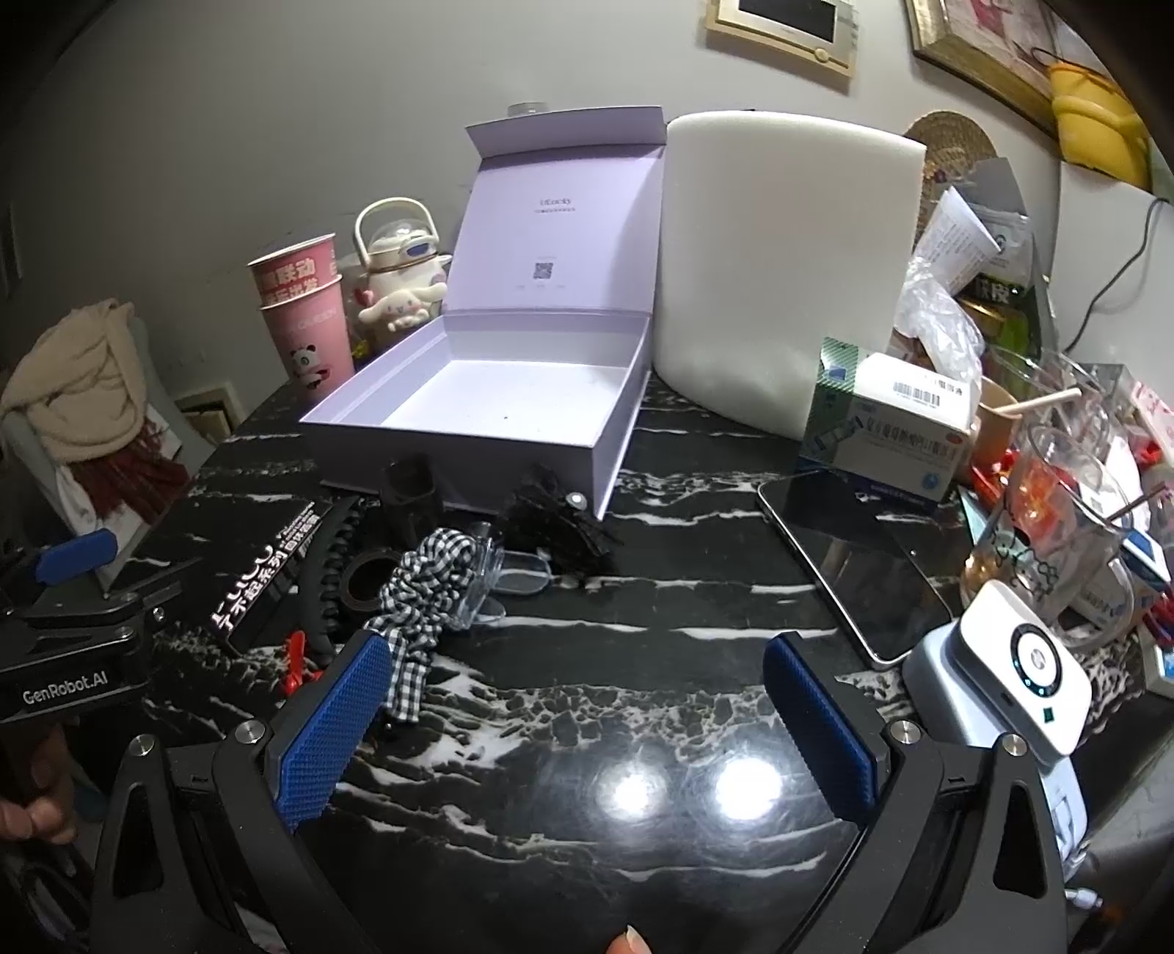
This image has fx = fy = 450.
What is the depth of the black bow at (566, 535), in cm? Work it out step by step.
Real size ~ 6.6 cm
Edge pixels: (512, 499), (611, 566)
Apparent size = sqrt((611 - 512)**2 + (566 - 499)**2) = 120 px
Depth = focal length * real size / apparent size = 450 * 6.6 / 120 = 24.8 cm
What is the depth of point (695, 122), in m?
0.26
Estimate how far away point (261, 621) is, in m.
0.22
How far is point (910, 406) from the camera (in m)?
0.23
